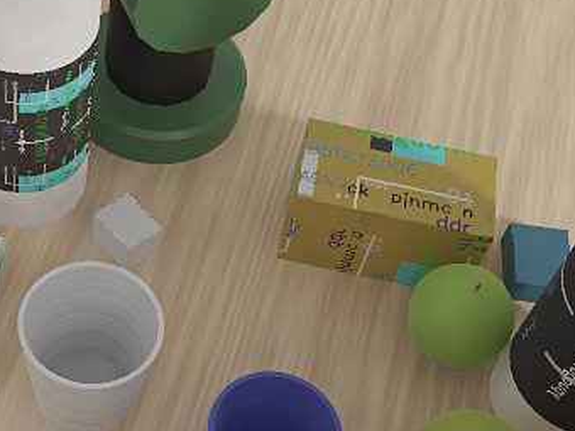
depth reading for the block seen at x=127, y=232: 32 inches.
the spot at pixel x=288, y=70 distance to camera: 37 inches.
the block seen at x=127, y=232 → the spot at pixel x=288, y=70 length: 8 inches.
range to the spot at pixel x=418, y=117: 37 inches.
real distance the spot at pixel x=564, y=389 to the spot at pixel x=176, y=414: 9 inches.
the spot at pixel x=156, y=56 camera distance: 32 inches.
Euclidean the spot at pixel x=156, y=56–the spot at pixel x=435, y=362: 11 inches.
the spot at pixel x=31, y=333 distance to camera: 28 inches.
